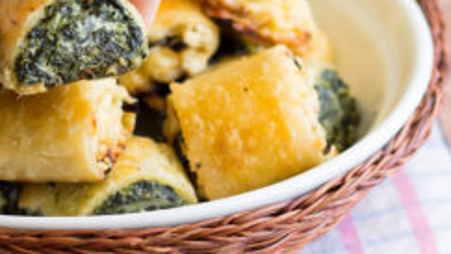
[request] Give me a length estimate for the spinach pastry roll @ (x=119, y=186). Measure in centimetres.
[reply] 4.6 centimetres.
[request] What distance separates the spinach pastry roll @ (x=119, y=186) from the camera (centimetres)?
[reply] 45.5 centimetres.
